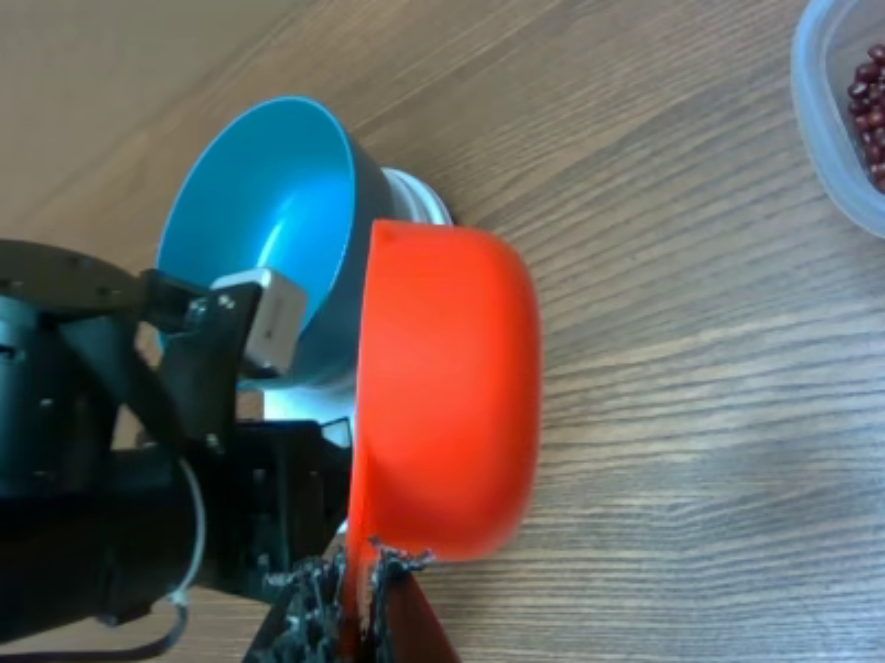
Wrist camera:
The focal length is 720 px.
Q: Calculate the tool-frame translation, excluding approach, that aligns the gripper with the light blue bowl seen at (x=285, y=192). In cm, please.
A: left 5.7 and down 3.5
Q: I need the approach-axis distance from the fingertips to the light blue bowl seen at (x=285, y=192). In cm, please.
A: 38.1
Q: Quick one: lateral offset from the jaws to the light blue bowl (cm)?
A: left 5.7
